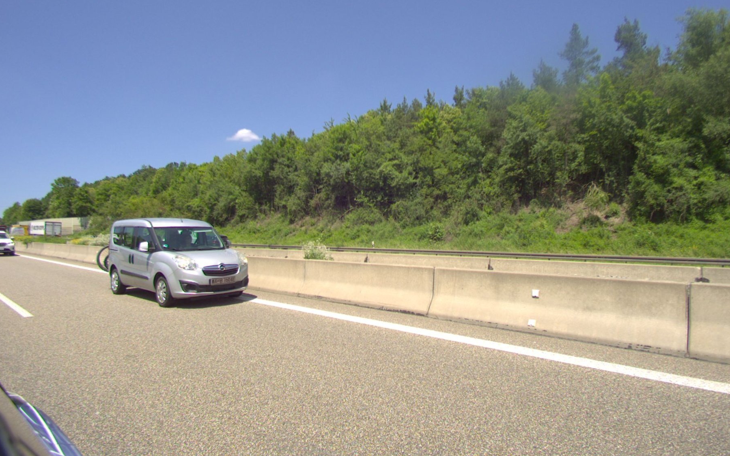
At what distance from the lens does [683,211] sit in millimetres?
26318

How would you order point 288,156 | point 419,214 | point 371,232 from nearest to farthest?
1. point 419,214
2. point 371,232
3. point 288,156

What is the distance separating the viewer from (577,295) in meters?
5.47

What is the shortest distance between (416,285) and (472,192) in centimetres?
3268

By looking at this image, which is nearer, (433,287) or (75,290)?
(433,287)

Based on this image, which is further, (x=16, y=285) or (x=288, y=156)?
(x=288, y=156)

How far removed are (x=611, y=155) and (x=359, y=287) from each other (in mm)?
31531

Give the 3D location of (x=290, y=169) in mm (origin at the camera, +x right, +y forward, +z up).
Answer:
(-10461, 56883, 7970)

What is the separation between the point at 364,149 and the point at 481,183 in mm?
17579

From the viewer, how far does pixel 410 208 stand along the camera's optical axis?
4125 centimetres

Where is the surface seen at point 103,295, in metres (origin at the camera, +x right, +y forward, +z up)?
(-6.33, 9.84, -1.58)

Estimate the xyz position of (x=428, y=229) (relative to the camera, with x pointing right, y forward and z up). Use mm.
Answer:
(5941, 37629, -129)

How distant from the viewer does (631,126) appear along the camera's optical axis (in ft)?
102

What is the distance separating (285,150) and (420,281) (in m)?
56.5

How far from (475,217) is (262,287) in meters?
29.7

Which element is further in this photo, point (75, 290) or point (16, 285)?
point (16, 285)

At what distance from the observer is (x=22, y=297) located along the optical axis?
9.55 metres

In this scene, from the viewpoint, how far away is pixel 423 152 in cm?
4483

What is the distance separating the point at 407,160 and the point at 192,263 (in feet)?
122

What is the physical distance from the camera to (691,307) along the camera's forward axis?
186 inches

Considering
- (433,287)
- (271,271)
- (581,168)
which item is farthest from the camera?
(581,168)

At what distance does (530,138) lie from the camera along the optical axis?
3596cm

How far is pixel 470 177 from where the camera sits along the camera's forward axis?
126 ft
